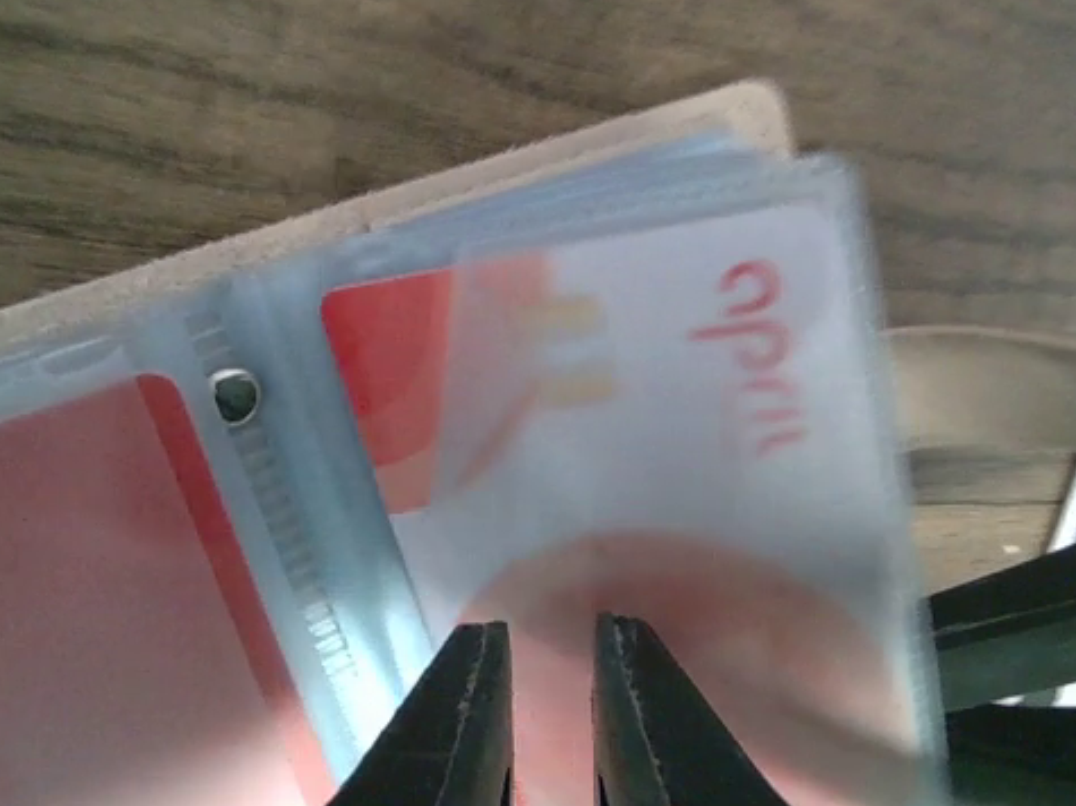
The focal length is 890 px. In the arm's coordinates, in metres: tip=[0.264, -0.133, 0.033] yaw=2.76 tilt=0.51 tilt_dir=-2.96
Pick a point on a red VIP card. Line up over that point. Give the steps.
Red VIP card: pixel (57, 691)
Spot straight below the gripper: (545, 664)
Offset right in the image ~ -0.047 m
Offset up in the image ~ 0.003 m
Image right, in the arm's axes = (cos(yaw), sin(yaw)) = (cos(2.76), sin(2.76)) = (-0.928, 0.372)
Image up, in the arm's axes = (-sin(yaw), cos(yaw)) = (-0.372, -0.928)
Move = offset right * image right + offset up * image up = -0.047 * (-0.928, 0.372) + 0.003 * (-0.372, -0.928) = (0.043, -0.020) m
Target = tip + move = (0.264, -0.133) + (0.043, -0.020) = (0.307, -0.153) m
Length of the move = sqrt(0.043**2 + (-0.020)**2) = 0.047 m
Lined up to begin with (within 0.02 m)? 0.047 >= 0.02, so no
